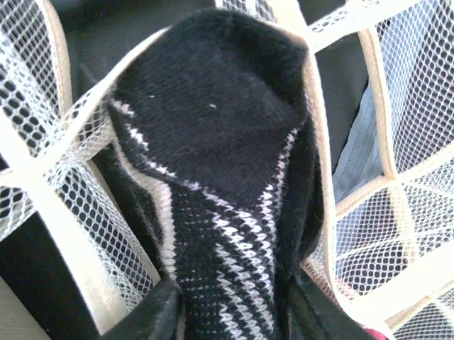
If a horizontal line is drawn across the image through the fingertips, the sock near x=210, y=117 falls above it.
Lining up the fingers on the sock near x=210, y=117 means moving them 0.3 inches left and 2.1 inches up.
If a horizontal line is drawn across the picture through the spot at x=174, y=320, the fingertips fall above it.
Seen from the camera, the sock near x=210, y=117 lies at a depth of 2.8 inches.
